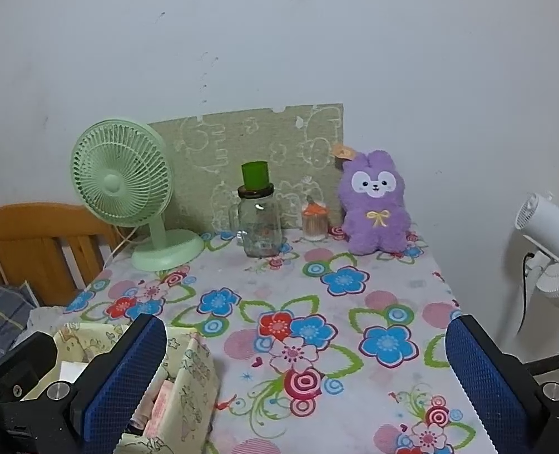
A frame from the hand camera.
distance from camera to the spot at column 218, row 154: 77 cm
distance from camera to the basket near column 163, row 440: 23 cm
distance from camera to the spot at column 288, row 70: 68 cm
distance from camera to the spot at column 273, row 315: 52 cm
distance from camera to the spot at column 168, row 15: 64 cm
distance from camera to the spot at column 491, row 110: 65 cm
